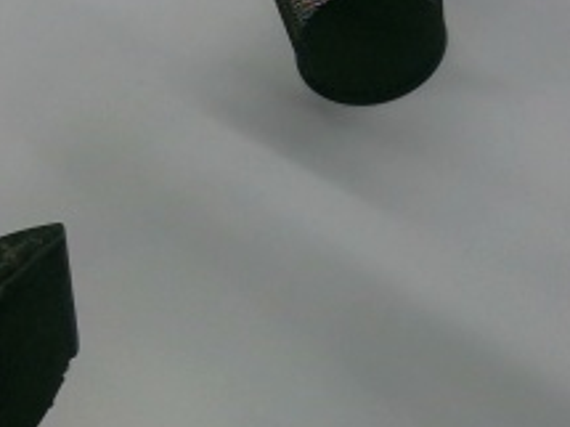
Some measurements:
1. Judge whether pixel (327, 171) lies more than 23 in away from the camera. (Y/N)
N.
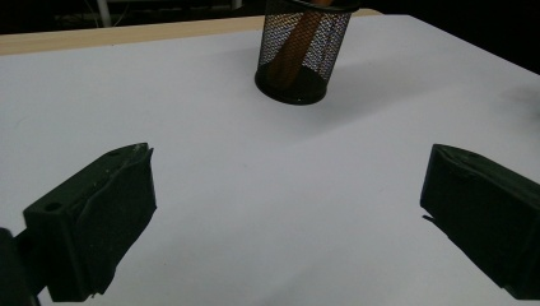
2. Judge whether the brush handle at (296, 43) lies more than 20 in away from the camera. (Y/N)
N.
